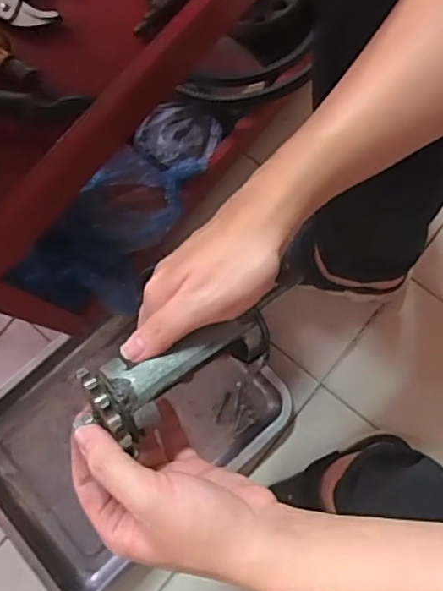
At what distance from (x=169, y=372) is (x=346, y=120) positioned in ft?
0.553

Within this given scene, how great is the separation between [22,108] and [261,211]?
10.68 inches

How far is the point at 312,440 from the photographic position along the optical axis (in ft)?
2.547

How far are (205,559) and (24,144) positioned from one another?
37.1 cm

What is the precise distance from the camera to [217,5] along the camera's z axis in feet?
1.562

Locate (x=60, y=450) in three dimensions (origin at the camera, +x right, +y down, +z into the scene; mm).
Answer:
(-222, 211, 798)

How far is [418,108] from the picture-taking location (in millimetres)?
300

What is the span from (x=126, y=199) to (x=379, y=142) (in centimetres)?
44.4

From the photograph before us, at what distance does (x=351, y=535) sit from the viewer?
294 mm

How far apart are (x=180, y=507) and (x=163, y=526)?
1.2 cm

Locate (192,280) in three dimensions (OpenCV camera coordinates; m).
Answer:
(-0.016, -0.009, 0.309)

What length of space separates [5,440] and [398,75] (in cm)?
69.2

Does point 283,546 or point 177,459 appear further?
point 177,459

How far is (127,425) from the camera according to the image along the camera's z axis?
31.0 centimetres

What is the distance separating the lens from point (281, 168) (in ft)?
1.042

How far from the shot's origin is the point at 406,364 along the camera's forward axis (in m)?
0.799

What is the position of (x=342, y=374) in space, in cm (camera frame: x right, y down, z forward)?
(16.8, 10.7, 79.8)

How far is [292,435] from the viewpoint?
778 mm

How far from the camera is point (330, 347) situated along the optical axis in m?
0.801
